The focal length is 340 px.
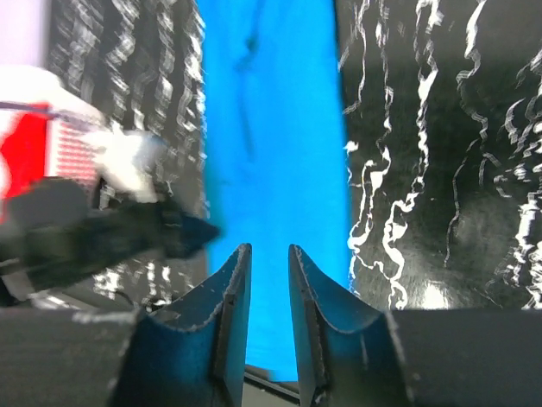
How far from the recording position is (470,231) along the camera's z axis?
0.34 metres

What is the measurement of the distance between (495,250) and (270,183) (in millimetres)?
257

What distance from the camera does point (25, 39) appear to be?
69.4cm

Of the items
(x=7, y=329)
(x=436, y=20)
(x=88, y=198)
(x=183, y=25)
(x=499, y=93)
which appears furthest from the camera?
(x=183, y=25)

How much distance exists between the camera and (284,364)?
438mm

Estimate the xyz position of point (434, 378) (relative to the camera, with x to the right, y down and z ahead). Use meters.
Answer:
(0.015, 0.016, 0.030)

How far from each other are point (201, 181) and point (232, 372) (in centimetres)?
41.8

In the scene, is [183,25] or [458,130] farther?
[183,25]

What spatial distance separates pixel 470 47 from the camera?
337 millimetres

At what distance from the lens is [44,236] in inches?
10.48

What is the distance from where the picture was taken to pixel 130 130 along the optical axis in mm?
563

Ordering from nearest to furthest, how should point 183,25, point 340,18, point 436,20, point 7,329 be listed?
point 7,329 → point 436,20 → point 340,18 → point 183,25

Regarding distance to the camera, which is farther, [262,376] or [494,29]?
[262,376]

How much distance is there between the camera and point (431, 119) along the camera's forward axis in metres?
0.35

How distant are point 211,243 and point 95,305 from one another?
32.8 cm

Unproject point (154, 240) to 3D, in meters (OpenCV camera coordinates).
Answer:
(-0.130, 0.041, 0.375)

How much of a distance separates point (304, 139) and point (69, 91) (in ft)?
1.64

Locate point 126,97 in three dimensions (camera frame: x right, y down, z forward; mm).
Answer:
(-243, -178, 567)

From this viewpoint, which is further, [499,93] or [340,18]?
[340,18]

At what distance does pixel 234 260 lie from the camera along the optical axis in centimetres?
12.4

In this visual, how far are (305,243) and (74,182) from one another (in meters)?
0.26

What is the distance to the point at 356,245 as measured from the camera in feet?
1.29

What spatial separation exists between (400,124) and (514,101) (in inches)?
4.14
